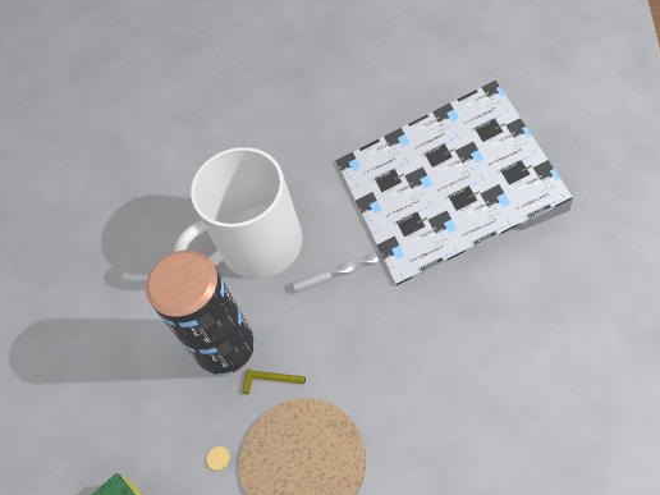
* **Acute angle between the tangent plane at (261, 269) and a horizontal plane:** 90°
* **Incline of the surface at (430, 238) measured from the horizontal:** 9°
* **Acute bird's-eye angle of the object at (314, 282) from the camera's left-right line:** 19°
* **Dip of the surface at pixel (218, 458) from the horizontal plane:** 0°
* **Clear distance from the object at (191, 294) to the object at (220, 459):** 6cm
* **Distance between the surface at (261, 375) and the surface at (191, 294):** 13cm
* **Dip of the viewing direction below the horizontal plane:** 61°
